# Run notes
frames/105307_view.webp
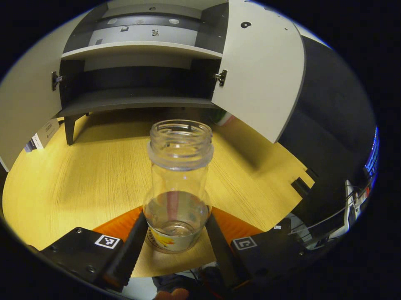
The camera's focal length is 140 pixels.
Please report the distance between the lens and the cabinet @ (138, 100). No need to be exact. 268mm.
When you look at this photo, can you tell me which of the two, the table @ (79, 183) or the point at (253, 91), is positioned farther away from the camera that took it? The point at (253, 91).
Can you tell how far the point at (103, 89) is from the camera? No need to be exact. 350mm.
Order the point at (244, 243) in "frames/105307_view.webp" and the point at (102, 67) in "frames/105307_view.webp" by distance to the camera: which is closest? The point at (244, 243) in "frames/105307_view.webp".
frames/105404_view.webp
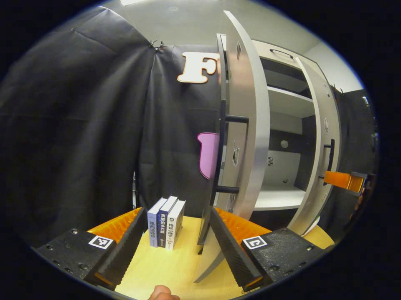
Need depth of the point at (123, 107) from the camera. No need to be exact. 471mm.
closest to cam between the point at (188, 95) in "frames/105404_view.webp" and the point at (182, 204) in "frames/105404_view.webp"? The point at (182, 204) in "frames/105404_view.webp".
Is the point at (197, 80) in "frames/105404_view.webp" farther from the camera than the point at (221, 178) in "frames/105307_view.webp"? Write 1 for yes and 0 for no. 1
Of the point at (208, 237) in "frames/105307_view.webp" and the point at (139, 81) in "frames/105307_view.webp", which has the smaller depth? The point at (208, 237) in "frames/105307_view.webp".
